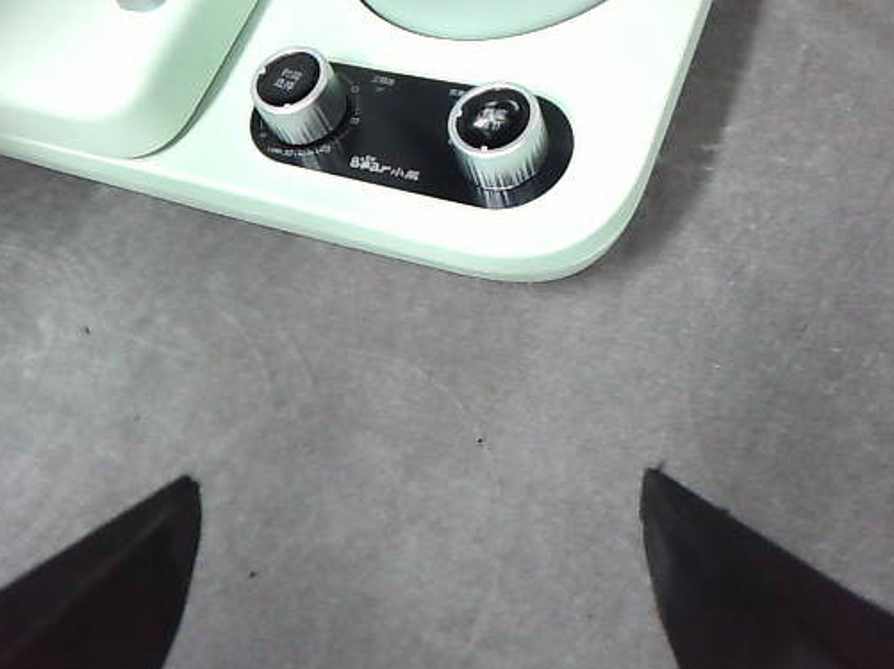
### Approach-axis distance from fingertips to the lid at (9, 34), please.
approximately 10.4 in

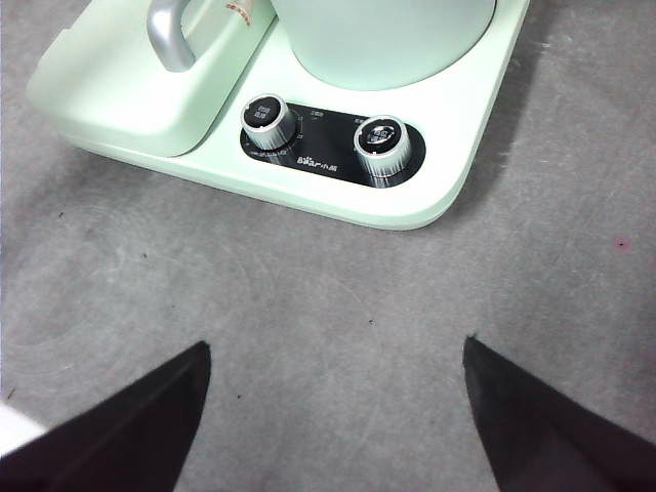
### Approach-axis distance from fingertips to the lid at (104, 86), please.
approximately 10.4 in

